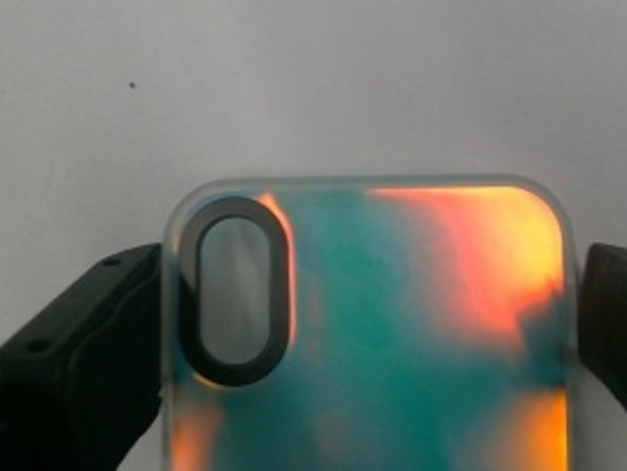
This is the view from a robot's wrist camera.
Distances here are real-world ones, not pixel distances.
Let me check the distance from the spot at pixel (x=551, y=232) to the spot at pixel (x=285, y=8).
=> about 6.8 cm
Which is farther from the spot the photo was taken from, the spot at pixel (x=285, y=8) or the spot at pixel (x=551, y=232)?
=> the spot at pixel (x=285, y=8)
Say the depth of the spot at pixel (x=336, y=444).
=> about 8.0 cm
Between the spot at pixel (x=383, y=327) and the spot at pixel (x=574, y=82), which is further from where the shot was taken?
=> the spot at pixel (x=574, y=82)
